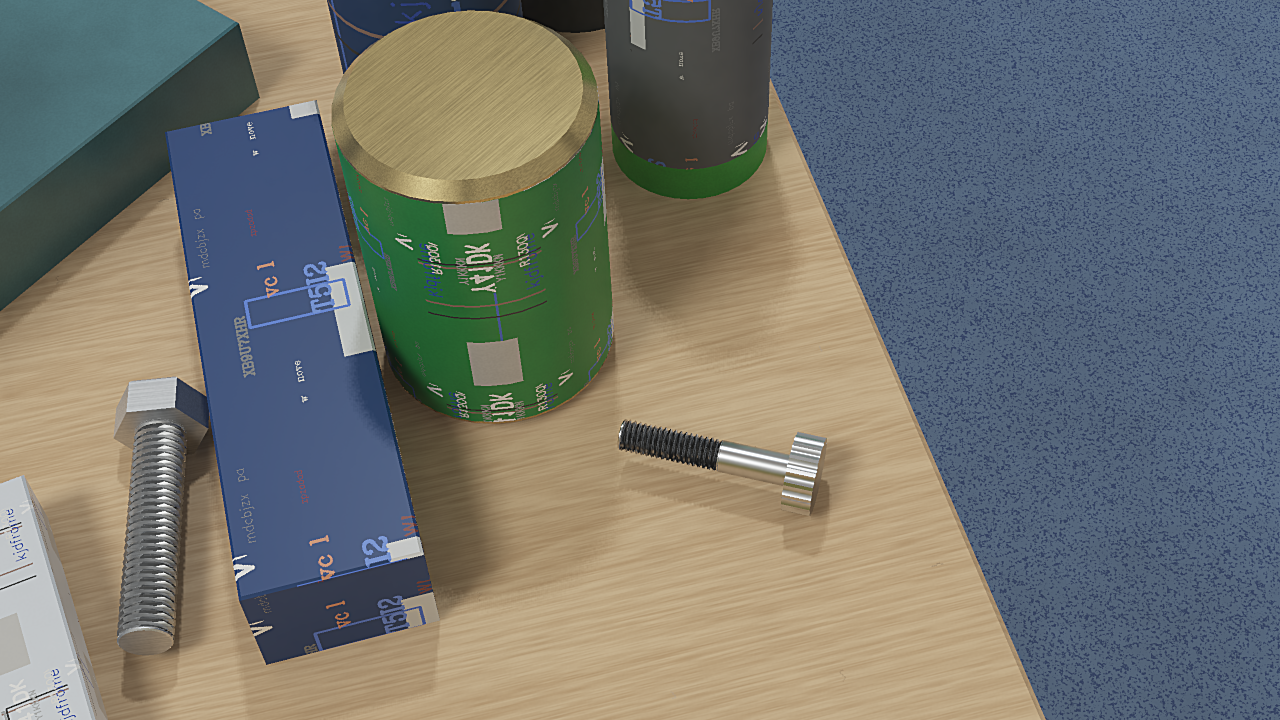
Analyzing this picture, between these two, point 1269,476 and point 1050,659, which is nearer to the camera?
point 1050,659

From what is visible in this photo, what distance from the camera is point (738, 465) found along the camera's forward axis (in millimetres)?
521

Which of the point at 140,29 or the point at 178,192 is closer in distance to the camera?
the point at 178,192

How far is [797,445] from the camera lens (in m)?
0.513

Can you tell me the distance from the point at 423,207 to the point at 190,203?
0.409 ft

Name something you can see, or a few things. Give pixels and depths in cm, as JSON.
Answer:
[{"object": "box", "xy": [295, 389], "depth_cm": 51.3}, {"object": "bolt", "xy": [155, 505], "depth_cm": 51.3}]

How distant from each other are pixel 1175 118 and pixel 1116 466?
413 millimetres

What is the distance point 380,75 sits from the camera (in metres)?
0.488

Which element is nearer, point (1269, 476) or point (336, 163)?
point (336, 163)

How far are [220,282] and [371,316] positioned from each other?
0.057m

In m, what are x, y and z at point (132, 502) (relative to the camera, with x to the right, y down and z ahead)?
(-0.149, 0.042, 0.516)

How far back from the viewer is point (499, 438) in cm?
54.7

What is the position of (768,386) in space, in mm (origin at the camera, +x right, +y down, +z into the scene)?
(41, 8, 556)

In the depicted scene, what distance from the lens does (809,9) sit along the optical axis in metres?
1.784

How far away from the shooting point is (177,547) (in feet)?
1.675

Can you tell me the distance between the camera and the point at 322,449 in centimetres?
50.0

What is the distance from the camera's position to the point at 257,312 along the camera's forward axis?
531 mm

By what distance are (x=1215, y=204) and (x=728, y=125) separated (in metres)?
1.145
